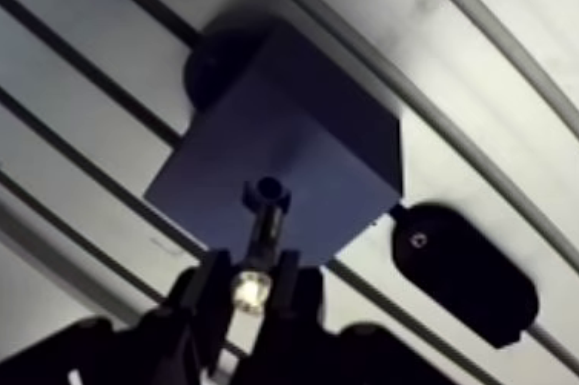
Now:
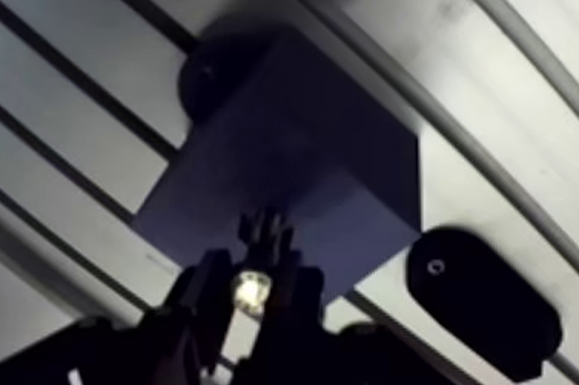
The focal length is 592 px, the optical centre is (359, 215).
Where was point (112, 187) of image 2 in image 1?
[120, 174]
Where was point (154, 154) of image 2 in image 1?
[159, 141]
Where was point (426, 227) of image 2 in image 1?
[409, 203]
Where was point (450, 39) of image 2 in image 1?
[426, 30]
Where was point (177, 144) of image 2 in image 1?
[181, 132]
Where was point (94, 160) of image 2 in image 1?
[102, 148]
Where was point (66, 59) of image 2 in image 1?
[78, 54]
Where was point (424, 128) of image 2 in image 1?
[405, 111]
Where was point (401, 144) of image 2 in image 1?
[384, 127]
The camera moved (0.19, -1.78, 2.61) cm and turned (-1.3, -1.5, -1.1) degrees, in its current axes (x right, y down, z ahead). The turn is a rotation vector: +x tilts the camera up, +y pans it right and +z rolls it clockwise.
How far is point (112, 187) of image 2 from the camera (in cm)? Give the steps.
In image 1: (120, 174)
Lens distortion: too large to triangulate
Depth by eye: about 27.7 cm
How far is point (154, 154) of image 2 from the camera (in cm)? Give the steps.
In image 1: (159, 141)
Lens distortion: too large to triangulate
Depth by eye: about 26.5 cm
